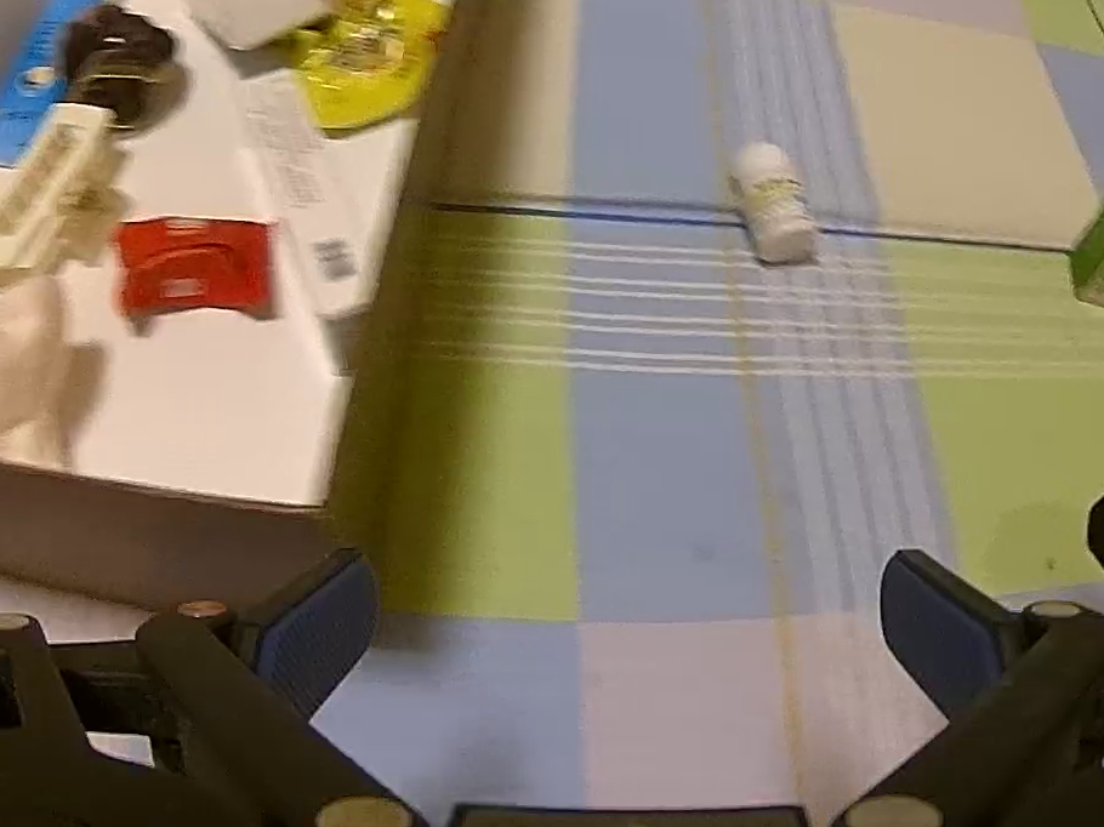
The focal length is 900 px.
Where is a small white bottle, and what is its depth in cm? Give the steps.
Location: (774, 205)
Edge pixels: (751, 144), (795, 265)
Size in the image = √((795 − 751)² + (265 − 144)²) = 129 px
True size ≈ 5.6 cm
Depth = focal length × true size ÷ size in the image = 900 × 5.6 ÷ 129 = 39.1 cm
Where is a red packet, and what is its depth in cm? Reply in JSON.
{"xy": [192, 264], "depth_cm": 30.6}
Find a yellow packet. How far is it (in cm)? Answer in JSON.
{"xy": [366, 47], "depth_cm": 38.3}
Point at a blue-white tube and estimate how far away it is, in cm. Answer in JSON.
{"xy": [45, 57], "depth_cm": 35.3}
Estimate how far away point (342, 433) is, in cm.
18.7
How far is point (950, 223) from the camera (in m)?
0.42
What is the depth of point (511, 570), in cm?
29.1
